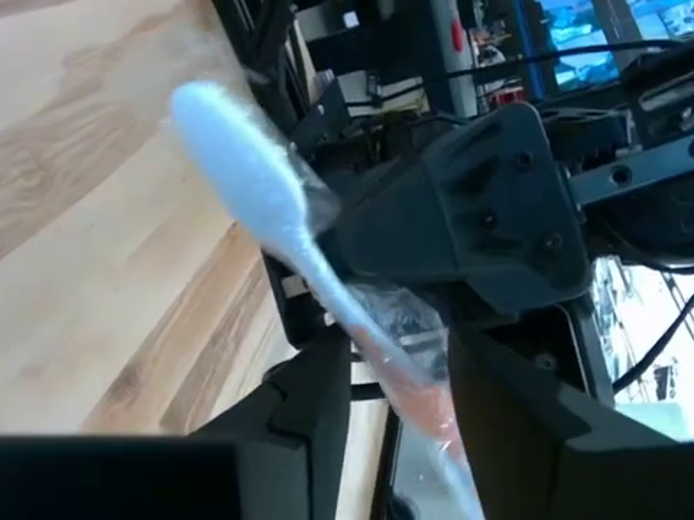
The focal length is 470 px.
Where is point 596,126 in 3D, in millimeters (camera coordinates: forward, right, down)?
(139, 75, -40)

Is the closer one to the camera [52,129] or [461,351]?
[461,351]

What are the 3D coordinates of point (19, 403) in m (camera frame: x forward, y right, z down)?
(0.216, -0.150, 0.066)

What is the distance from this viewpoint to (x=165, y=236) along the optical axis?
1.043 ft

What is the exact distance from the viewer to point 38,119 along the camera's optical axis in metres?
0.245

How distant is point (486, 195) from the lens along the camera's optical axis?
13.7cm

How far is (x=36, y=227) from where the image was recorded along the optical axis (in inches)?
9.29

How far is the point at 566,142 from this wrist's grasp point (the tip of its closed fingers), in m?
0.085

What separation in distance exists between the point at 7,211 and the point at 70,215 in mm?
32

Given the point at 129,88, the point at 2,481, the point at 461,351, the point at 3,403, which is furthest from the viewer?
the point at 129,88

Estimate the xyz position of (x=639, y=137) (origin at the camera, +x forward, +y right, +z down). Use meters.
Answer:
(0.136, 0.086, -0.036)

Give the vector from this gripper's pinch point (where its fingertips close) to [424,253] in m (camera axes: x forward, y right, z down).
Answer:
(0.002, 0.006, -0.020)

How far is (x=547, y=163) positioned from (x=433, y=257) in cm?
4.8

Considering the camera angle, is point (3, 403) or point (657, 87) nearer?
point (657, 87)

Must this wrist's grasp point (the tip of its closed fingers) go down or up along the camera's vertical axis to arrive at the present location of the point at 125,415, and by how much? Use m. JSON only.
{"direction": "down", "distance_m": 0.070}

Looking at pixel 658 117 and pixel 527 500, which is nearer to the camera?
pixel 527 500

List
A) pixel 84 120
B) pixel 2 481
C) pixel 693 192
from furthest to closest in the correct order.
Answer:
1. pixel 84 120
2. pixel 693 192
3. pixel 2 481

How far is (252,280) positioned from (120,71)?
0.185 m

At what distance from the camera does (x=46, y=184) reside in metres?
0.244

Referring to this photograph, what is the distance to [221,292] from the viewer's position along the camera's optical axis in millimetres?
366

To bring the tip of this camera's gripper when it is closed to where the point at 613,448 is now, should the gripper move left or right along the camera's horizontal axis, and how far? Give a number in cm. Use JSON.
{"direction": "right", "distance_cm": 1.9}

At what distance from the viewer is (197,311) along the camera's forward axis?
0.336 m

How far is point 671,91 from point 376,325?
11.1 centimetres

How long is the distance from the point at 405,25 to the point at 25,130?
694mm

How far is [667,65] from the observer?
12.8 cm

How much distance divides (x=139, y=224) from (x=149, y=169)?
1.59 inches

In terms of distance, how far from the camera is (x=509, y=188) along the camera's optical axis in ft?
0.445
